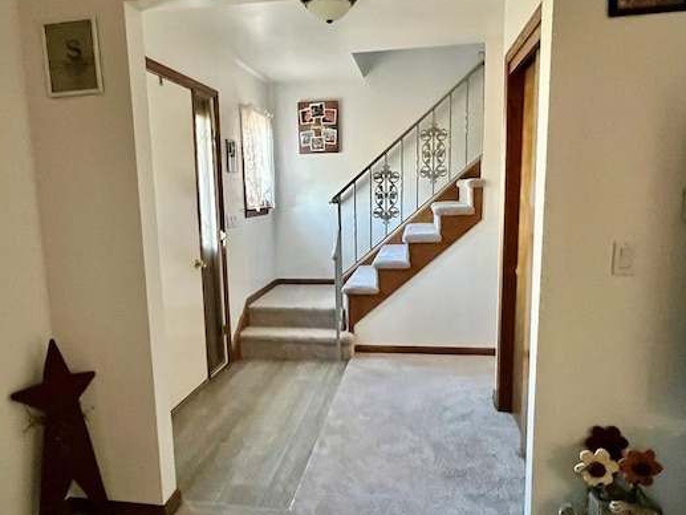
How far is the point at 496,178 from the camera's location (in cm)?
380

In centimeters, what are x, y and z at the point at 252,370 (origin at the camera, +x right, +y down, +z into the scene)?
(-71, 90, 387)

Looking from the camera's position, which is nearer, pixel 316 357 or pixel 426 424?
pixel 426 424

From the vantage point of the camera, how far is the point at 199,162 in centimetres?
348

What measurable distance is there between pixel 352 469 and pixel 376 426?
0.47m

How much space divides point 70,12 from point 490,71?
289 cm

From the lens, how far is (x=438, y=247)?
3985mm

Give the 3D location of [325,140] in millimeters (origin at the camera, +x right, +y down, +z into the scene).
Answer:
(-187, -1241, 5260)

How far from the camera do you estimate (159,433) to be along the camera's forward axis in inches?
81.0

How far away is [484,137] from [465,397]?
1.92 metres

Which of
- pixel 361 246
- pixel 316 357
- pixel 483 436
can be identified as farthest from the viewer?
pixel 361 246

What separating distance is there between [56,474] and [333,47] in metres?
3.34

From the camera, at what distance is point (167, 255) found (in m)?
2.99

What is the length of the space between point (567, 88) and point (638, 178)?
0.37m

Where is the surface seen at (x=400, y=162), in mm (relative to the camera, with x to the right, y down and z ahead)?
(589, -986, 5193)

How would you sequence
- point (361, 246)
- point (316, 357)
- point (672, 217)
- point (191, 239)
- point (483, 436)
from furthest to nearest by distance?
point (361, 246)
point (316, 357)
point (191, 239)
point (483, 436)
point (672, 217)

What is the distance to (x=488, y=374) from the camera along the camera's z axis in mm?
3637

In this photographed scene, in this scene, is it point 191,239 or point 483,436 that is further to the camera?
point 191,239

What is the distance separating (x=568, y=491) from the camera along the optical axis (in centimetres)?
181

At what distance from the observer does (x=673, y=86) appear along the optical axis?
5.19ft

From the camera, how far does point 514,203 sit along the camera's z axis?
2819 millimetres

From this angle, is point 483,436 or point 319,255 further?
point 319,255

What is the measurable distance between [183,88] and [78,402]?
6.84 ft
